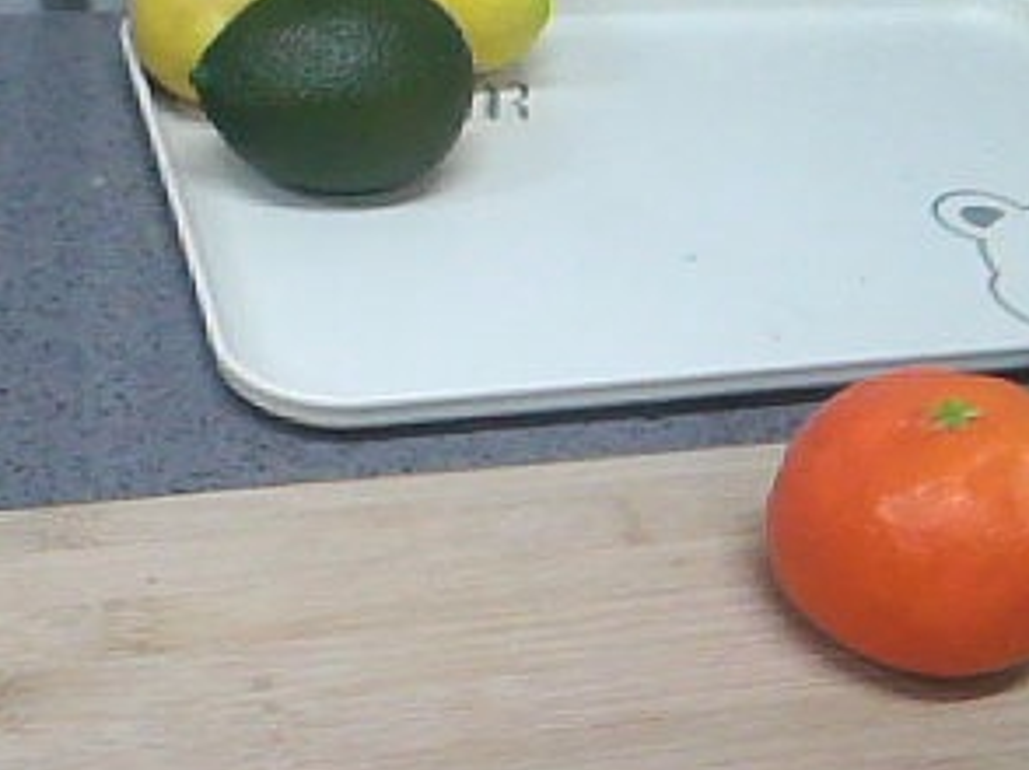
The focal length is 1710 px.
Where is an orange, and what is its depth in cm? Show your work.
Location: (943, 502)
Edges: (913, 669), (962, 372)
Size in pixels = √((962 − 913)² + (669 − 372)²) = 301 px
Real size ≈ 6.6 cm
Distance = focal length × real size / size in pixels = 1710 × 6.6 / 301 = 37.5 cm
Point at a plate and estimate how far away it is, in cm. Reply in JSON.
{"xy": [803, 180], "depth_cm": 59.2}
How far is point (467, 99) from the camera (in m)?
0.535
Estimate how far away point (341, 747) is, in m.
0.349
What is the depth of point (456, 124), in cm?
53.7
